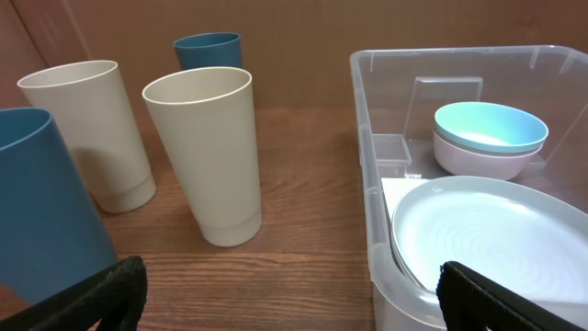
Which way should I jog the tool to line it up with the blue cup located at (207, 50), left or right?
left

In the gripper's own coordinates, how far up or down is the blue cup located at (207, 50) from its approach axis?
up: 1.6 inches

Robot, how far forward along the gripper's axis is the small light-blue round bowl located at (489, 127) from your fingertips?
12.3 inches

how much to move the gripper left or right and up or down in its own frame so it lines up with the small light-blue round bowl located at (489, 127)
right: 10.3 inches; down: 2.2 inches

